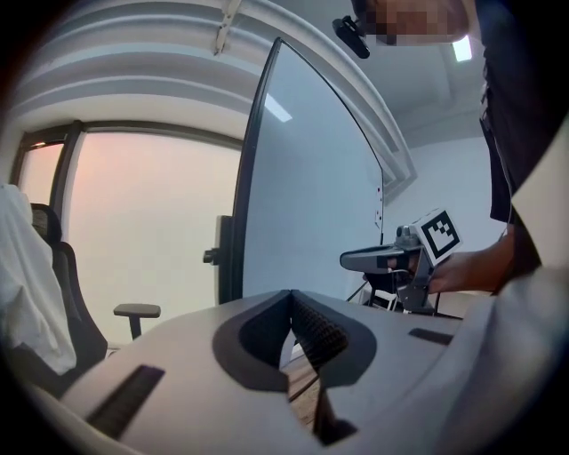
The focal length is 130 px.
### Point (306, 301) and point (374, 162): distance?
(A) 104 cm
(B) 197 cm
(A) 104 cm

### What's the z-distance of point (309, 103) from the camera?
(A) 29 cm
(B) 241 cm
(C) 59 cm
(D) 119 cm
(A) 29 cm

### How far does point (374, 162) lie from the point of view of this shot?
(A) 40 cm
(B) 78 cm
(B) 78 cm

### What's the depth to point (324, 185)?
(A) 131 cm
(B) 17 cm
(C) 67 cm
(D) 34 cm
(D) 34 cm

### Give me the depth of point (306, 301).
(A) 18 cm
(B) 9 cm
(B) 9 cm

